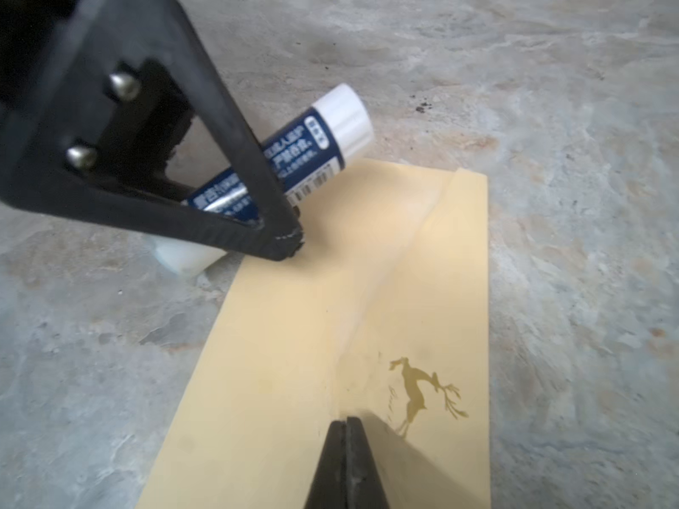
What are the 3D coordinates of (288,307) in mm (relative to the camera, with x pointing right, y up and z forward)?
(-22, -22, 120)

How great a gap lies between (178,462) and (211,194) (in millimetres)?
87

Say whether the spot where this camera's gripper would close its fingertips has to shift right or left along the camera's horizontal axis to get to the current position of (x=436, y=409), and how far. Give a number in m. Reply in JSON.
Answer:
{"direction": "right", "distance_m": 0.036}

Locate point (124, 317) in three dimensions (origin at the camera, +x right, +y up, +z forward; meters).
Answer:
(-0.091, -0.025, 0.119)

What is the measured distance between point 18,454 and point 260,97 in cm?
20.1

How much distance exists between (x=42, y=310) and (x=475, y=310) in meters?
0.185

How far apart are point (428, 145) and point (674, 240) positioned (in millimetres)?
125

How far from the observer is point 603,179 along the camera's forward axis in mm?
158

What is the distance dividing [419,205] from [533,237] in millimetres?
56

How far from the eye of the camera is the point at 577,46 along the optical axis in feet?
0.747

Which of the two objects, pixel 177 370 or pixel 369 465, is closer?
pixel 369 465

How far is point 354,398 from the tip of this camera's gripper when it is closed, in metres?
0.015

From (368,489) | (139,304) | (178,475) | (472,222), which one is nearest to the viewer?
(368,489)

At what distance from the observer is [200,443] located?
9.5cm

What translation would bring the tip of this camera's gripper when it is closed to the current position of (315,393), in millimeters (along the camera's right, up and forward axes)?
(-8, 8, 12)

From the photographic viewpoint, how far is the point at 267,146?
105mm

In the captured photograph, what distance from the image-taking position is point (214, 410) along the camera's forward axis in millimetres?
100

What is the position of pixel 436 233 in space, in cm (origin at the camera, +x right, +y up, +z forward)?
(4.7, 0.9, 13.9)

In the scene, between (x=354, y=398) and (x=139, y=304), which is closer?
(x=354, y=398)

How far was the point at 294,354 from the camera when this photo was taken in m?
0.110

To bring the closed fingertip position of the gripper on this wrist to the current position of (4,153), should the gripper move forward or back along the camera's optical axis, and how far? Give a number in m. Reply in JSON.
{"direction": "back", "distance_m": 0.020}

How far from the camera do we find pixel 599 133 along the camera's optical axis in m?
0.177

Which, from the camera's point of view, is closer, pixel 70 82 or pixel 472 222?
pixel 70 82

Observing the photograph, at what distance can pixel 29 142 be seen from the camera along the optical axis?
0.233 feet

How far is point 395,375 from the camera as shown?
10.5 cm

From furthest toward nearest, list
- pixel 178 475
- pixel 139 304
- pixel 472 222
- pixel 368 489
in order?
pixel 472 222 → pixel 139 304 → pixel 178 475 → pixel 368 489

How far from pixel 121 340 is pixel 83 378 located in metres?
0.017
